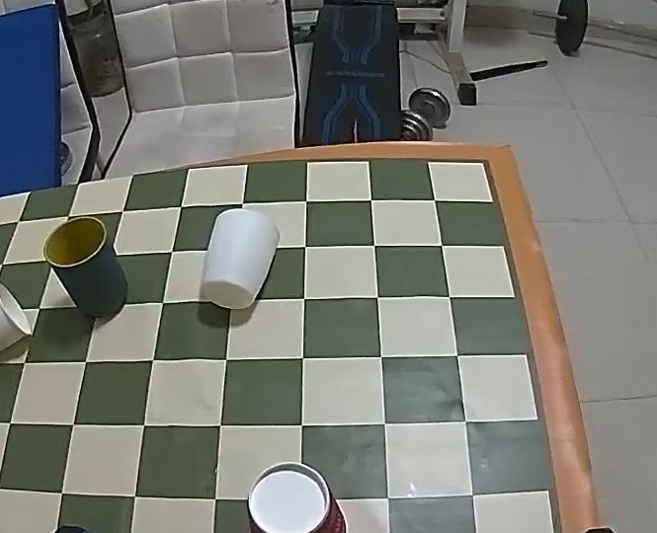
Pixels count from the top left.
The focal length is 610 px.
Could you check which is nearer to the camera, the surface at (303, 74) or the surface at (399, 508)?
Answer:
surface at (399, 508)
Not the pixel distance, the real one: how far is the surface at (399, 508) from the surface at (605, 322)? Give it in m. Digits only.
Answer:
1.25
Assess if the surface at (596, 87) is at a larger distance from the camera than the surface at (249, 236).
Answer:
Yes
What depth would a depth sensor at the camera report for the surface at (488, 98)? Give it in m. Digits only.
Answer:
2.21
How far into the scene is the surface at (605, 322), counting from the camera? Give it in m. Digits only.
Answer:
1.56
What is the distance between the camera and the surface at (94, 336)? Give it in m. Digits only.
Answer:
0.67
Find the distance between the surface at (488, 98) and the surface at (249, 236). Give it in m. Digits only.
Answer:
1.80
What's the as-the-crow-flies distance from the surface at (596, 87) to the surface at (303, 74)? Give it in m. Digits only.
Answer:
1.19
